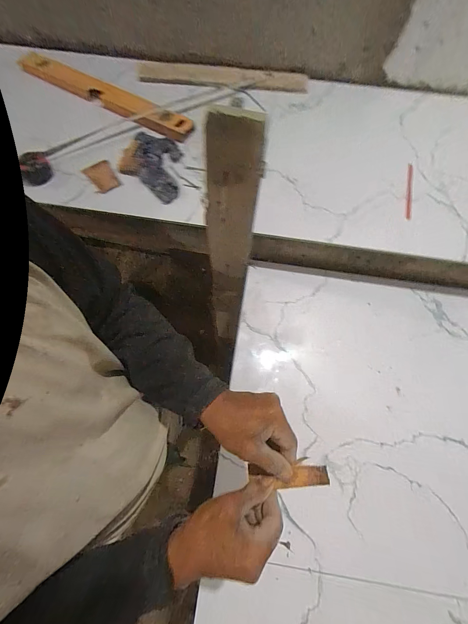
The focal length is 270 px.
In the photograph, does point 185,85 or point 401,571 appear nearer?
point 401,571

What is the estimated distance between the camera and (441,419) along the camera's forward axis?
0.560 meters

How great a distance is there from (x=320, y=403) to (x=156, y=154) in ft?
2.284

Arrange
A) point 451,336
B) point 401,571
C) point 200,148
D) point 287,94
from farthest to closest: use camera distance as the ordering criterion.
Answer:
point 287,94 → point 200,148 → point 451,336 → point 401,571

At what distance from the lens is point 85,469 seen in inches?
11.15

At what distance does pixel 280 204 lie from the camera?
638 mm

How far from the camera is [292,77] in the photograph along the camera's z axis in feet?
2.613

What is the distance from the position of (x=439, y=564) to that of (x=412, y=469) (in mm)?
144

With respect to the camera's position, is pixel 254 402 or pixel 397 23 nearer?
pixel 254 402

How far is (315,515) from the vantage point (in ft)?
1.627

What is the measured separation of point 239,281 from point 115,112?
1.937 ft

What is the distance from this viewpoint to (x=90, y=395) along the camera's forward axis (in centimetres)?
28.0

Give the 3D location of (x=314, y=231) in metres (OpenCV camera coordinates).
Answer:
(0.177, -0.176, 0.600)

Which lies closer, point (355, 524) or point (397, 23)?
point (355, 524)

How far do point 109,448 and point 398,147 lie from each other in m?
0.873

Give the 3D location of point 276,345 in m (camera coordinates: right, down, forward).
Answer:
(0.097, 0.077, 0.622)

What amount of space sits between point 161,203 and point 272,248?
279mm

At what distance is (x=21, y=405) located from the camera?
19.7 centimetres

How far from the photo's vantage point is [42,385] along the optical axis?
0.216 meters

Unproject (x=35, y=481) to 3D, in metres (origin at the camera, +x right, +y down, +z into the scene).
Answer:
(-0.163, 0.139, 0.225)

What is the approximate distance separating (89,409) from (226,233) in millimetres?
440

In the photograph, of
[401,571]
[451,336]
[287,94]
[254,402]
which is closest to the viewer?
[254,402]

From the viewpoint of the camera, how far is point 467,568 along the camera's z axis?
470 millimetres
